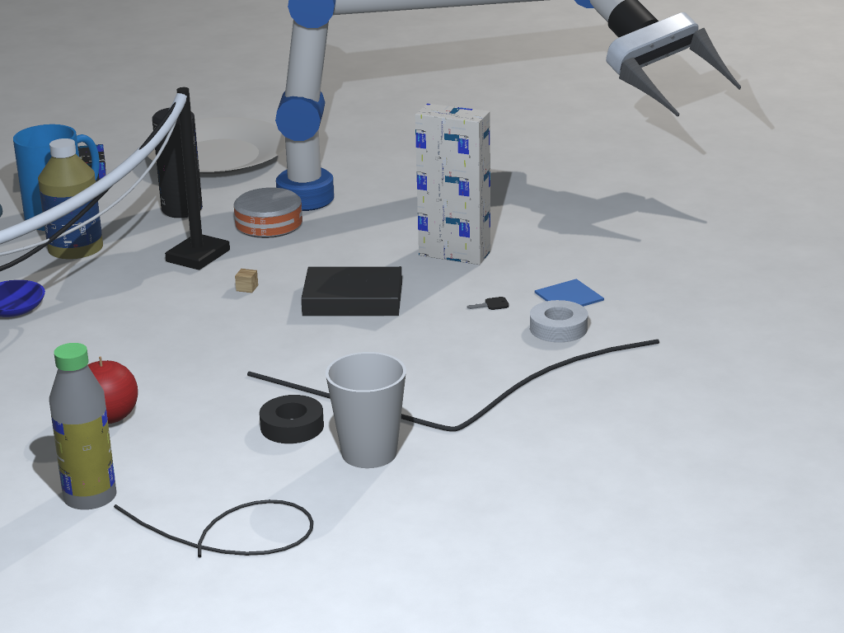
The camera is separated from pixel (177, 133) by 2.16 metres.
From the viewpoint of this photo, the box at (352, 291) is 1.97 metres away.
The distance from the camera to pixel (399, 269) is 2.02 metres.
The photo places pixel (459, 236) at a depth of 2.07 metres.
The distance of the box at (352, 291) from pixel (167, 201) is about 0.36 metres.
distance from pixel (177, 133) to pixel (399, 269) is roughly 0.36 metres
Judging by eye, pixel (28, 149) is 2.14 metres from the camera.
